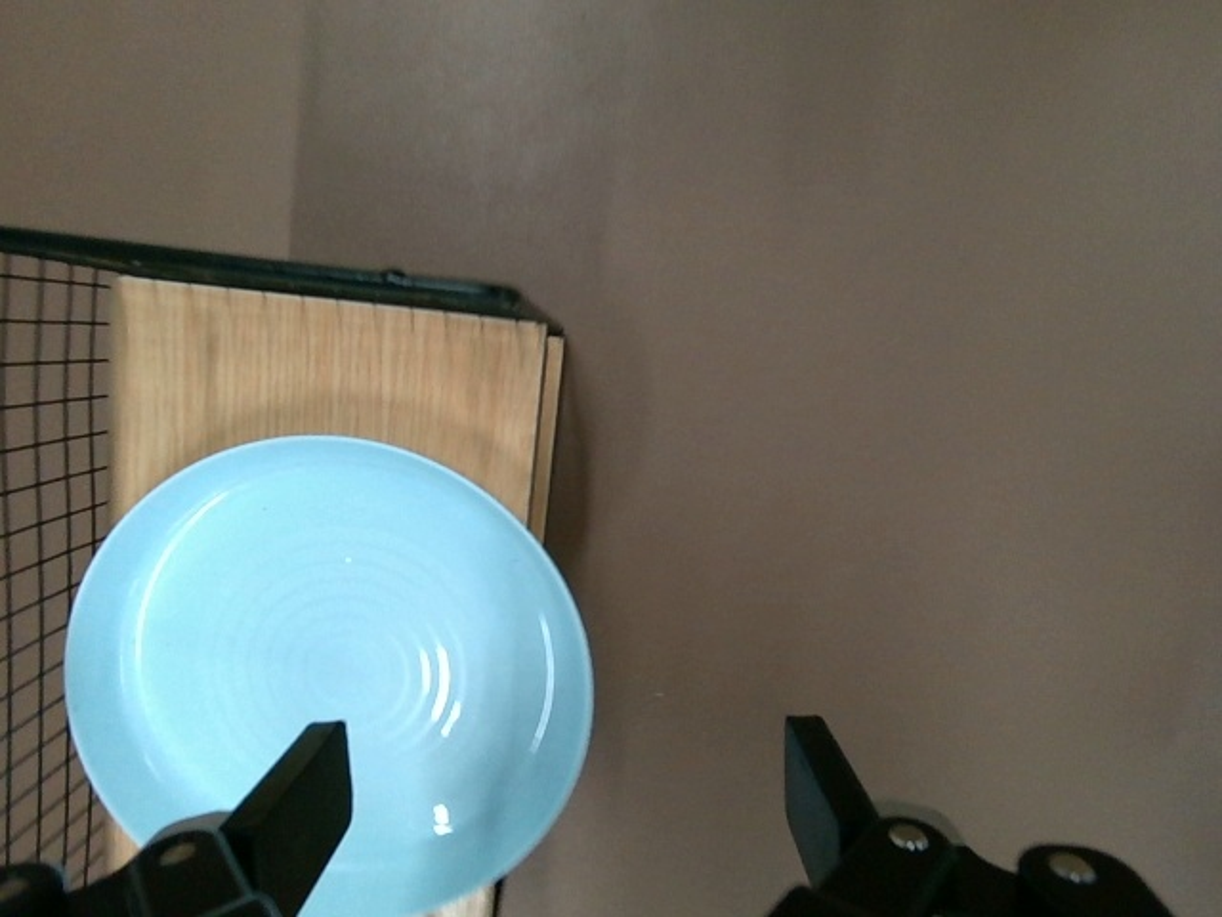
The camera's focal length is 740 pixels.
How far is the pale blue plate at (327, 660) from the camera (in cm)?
25.3
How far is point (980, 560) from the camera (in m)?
0.45
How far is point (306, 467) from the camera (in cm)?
25.0
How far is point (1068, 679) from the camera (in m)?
0.47
